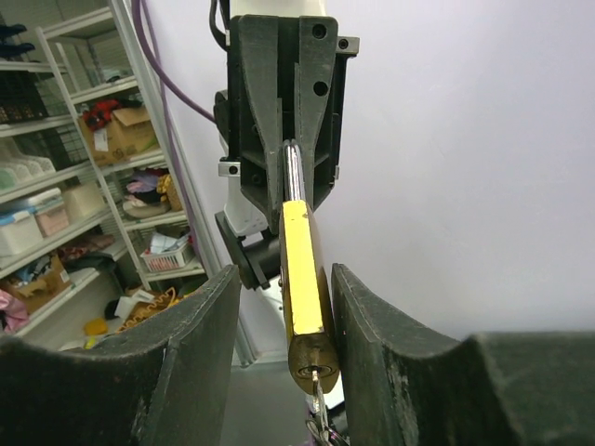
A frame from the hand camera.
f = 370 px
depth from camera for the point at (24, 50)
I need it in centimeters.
210.0 centimeters
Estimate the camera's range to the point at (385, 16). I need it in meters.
0.579 meters
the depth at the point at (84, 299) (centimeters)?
248.4 centimeters
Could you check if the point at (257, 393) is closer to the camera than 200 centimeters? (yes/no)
Yes
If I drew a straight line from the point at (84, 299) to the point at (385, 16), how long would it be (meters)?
2.640 meters
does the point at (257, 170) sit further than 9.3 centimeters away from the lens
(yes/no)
Yes
